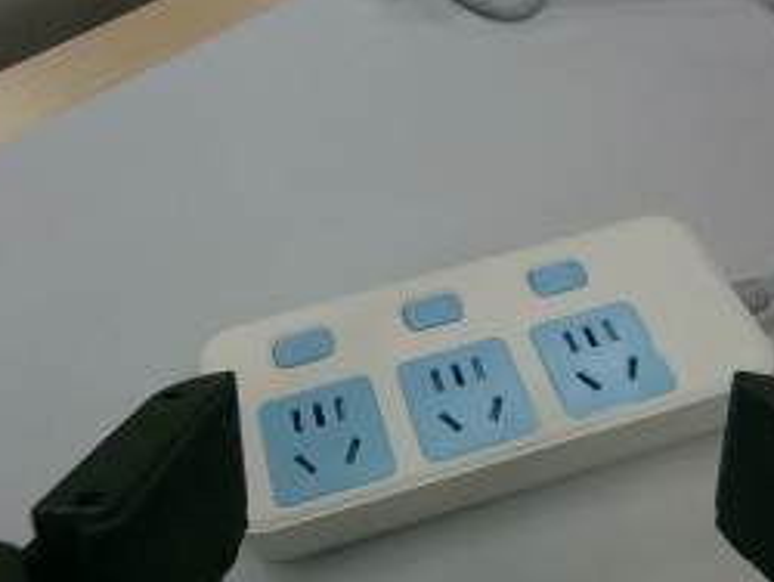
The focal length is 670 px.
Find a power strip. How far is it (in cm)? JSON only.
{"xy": [459, 385], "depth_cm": 19.9}
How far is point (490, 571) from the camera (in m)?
0.198
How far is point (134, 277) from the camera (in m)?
0.267
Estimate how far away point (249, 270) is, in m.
0.267
